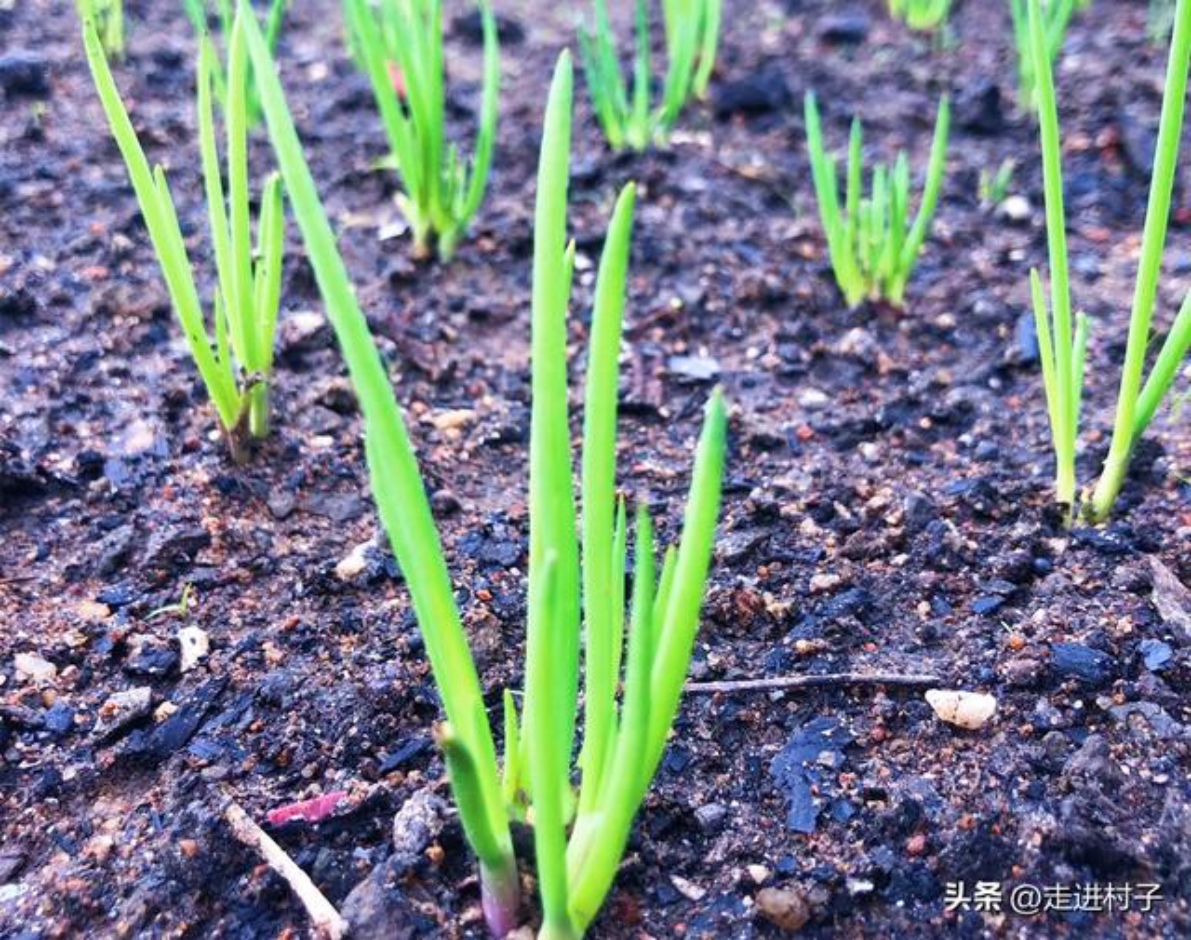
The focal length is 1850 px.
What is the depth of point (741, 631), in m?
0.426
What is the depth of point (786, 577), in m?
0.440
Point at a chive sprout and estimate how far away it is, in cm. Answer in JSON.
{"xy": [233, 248], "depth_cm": 43.6}
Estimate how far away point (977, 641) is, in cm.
41.6
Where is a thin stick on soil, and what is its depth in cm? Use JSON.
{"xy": [814, 682], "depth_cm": 40.6}
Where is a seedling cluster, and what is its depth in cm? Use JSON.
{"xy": [549, 561], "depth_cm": 29.8}
